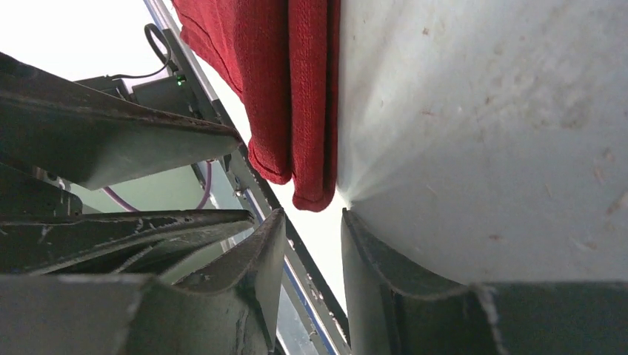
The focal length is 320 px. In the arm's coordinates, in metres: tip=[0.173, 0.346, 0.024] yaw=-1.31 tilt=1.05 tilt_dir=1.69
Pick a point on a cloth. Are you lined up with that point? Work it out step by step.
Cloth: pixel (266, 41)
Where the gripper would land, going straight down: (313, 213)
Gap right in the picture ≈ -0.019 m
Gap up in the picture ≈ 0.075 m
Picture right, in the arm's axes = (cos(yaw), sin(yaw)) = (cos(-1.31), sin(-1.31)) = (0.258, -0.966)
Picture up, in the arm's axes = (-sin(yaw), cos(yaw)) = (0.966, 0.258)
Move = gap right · picture right + gap up · picture up = -0.019 · (0.258, -0.966) + 0.075 · (0.966, 0.258) = (0.068, 0.038) m
Goal = tip + move = (0.173, 0.346) + (0.068, 0.038) = (0.241, 0.384) m
Distance to move = √(0.068² + 0.038²) = 0.078 m
Lined up (within 0.02 m)? 0.078 ≥ 0.02, so no
